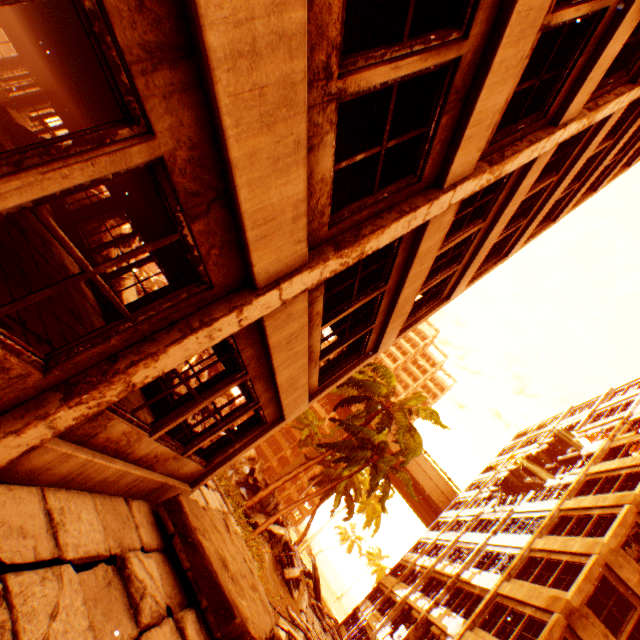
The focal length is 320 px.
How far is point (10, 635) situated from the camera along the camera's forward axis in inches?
81.7

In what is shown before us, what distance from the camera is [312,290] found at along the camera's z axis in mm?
4426

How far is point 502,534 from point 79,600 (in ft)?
85.5

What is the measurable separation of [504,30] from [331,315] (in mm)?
3983

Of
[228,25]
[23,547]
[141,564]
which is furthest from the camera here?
[141,564]

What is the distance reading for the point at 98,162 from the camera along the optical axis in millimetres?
1855

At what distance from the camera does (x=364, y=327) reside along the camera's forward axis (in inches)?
281

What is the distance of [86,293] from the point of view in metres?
8.41

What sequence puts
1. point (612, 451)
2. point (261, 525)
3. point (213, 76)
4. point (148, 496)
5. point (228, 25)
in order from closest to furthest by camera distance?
point (228, 25) < point (213, 76) < point (148, 496) < point (261, 525) < point (612, 451)

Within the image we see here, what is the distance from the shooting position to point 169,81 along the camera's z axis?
180 centimetres

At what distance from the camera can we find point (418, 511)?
4678 cm

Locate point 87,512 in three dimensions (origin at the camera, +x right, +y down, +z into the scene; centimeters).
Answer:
(-265, 219, 364)

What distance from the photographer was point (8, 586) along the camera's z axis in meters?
2.29

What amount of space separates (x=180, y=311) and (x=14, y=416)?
154 cm

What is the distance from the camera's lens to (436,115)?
3.57 m

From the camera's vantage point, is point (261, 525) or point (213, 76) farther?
point (261, 525)

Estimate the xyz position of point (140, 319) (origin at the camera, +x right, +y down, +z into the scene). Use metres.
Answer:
(-1.65, 0.00, 2.94)

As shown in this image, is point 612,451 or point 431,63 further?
point 612,451

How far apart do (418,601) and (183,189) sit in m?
29.3

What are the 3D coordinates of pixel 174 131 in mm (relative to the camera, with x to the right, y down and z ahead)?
(-905, -1173, 1991)

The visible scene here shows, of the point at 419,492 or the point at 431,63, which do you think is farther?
the point at 419,492

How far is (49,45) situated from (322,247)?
41.7ft

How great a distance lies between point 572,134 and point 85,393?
28.5ft
